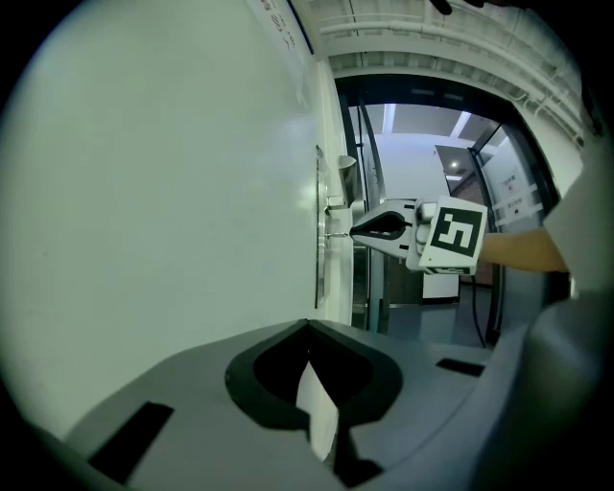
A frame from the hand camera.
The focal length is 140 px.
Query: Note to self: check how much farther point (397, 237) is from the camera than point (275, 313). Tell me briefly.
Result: 6.8 cm, approximately.
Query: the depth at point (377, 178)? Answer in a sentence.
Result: The depth is 64.6 cm.
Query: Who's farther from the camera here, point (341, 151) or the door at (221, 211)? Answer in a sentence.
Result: It would be point (341, 151).
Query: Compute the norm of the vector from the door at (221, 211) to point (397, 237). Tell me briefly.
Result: ~23.1 cm
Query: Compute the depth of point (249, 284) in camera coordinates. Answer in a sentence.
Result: I'd estimate 10.5 cm.
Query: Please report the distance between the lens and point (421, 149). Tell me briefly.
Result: Close to 250.8 cm.
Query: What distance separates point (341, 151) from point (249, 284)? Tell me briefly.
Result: Best guess: 44.5 cm.
